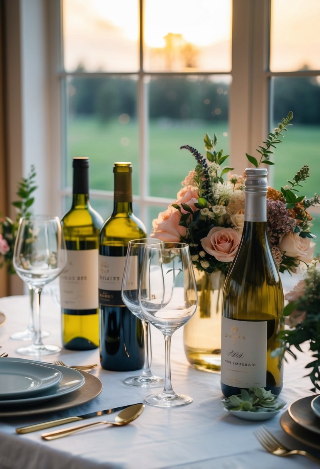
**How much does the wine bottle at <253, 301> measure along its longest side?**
Maybe 294 mm.

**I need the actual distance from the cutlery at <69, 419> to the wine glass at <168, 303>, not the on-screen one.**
approx 195 mm

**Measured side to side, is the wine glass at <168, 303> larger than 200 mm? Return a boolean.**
False

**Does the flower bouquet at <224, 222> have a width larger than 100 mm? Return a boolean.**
True

